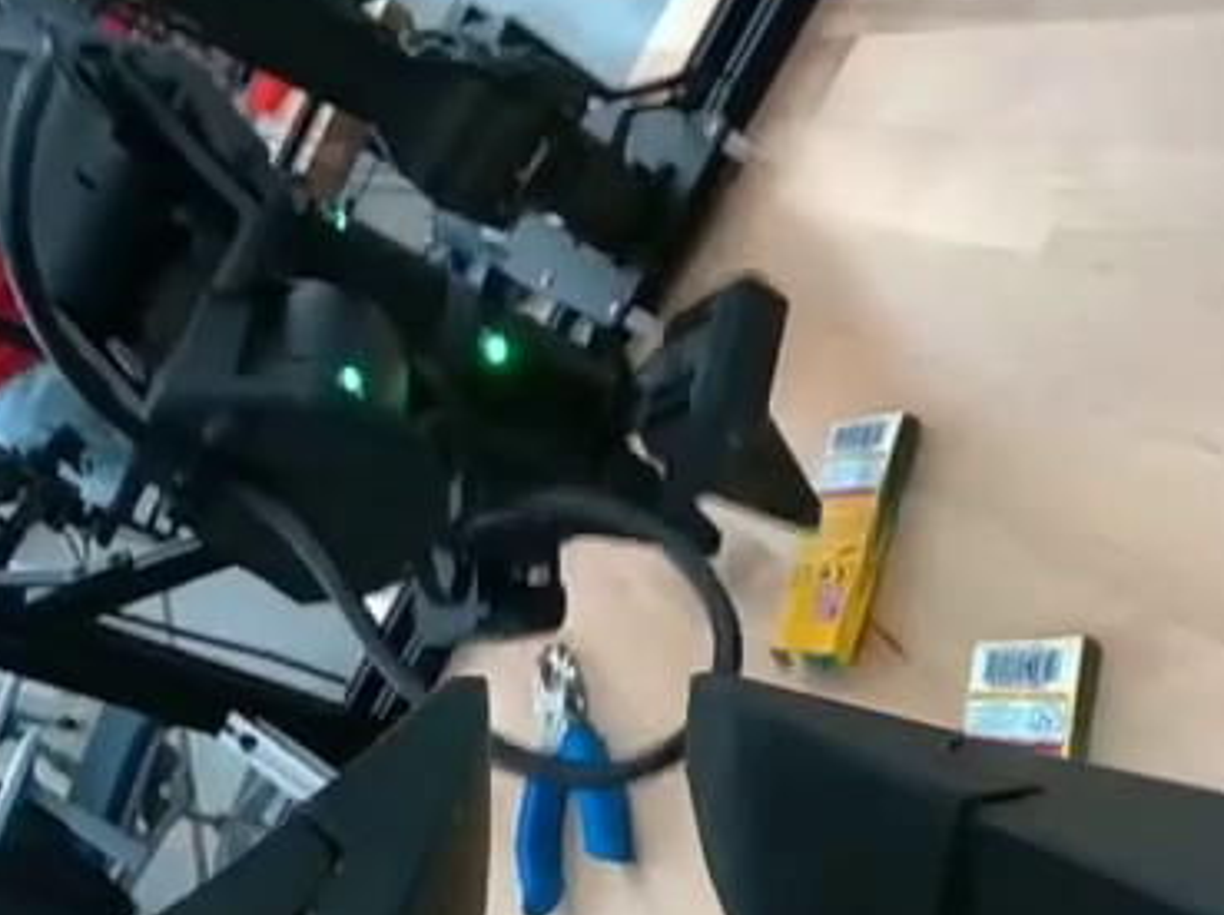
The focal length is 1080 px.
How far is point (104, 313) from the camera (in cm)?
30.4
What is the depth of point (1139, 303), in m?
0.34
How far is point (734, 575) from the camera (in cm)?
46.5
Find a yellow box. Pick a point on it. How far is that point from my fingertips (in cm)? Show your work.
Where the fingertips would meet: pixel (604, 725), depth ≈ 10.9 cm
Yellow box: pixel (870, 459), depth ≈ 40.6 cm
Forward = object depth - fingertip depth = 40.6 - 10.9 = 29.7 cm
Right of the fingertips ≈ 12.9 cm
Down from the fingertips ≈ -5.0 cm
Straight-line distance = √(forward² + right² + down²) = √(29.7² + 12.9² + (-5.0)²) = 32.8 cm
